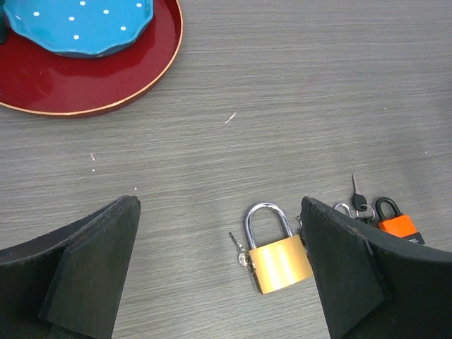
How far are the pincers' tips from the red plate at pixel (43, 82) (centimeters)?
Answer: Around 33.8 centimeters, I'd say.
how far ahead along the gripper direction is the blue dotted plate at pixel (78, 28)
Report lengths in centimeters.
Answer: The blue dotted plate at pixel (78, 28) is 32.2 centimeters ahead.
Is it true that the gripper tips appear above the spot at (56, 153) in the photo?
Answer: No.
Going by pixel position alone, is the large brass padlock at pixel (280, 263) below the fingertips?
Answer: Yes.
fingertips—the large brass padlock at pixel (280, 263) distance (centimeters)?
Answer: About 19.2 centimeters straight-line.
